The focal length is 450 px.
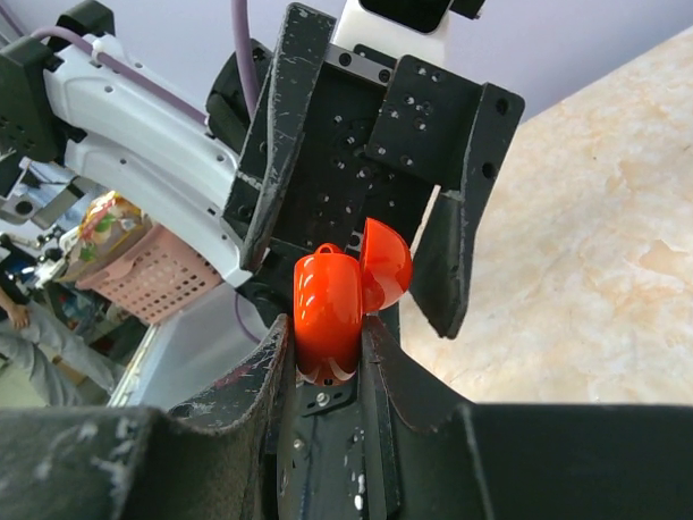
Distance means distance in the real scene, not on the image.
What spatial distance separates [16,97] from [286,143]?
0.300m

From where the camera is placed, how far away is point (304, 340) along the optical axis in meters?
0.122

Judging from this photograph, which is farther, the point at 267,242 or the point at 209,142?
the point at 209,142

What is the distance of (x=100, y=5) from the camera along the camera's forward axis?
1.127 ft

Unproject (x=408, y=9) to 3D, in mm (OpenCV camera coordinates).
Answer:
(29, -117, 208)

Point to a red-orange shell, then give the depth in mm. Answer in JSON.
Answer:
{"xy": [328, 301], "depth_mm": 124}

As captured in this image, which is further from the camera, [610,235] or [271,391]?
[610,235]

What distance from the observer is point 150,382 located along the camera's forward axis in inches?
30.85

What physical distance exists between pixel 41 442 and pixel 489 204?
548 mm

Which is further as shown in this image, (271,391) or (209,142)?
(209,142)

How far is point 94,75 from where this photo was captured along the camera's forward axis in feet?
1.057

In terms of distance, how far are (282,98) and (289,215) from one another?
2.18 inches

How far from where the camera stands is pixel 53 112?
35.3 centimetres

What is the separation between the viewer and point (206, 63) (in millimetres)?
652

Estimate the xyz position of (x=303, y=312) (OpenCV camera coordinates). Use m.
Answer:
(-0.012, 0.015, 0.125)

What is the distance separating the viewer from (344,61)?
0.666ft

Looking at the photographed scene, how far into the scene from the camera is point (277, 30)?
612 mm

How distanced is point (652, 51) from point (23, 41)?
0.655 meters
